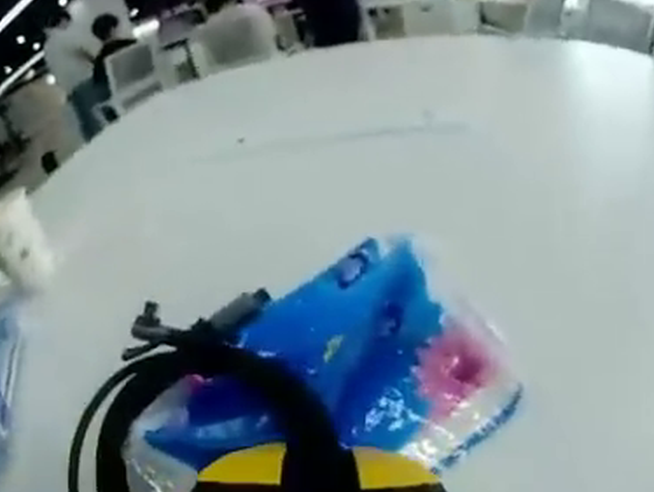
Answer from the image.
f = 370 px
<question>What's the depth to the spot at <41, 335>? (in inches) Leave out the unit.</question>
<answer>8.3</answer>
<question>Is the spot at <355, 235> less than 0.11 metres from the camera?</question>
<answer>No</answer>
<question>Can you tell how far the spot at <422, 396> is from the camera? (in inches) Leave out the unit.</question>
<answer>4.9</answer>
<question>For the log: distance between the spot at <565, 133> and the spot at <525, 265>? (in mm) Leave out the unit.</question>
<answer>191</answer>
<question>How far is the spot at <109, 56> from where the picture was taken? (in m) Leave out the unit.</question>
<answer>2.105</answer>
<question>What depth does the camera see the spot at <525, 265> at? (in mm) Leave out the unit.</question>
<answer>170</answer>
